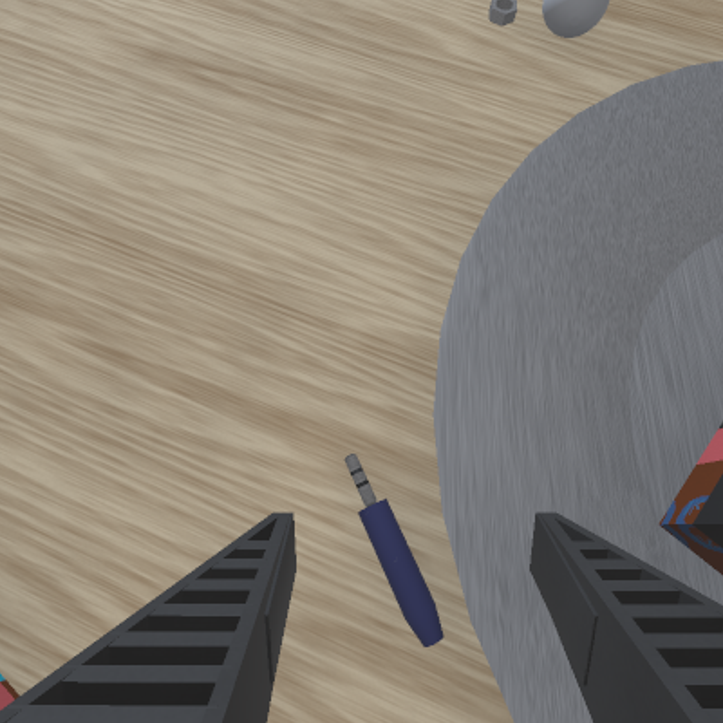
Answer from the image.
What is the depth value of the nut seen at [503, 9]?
About 18.8cm

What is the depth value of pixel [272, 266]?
About 15.0cm

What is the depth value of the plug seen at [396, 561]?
About 11.5cm

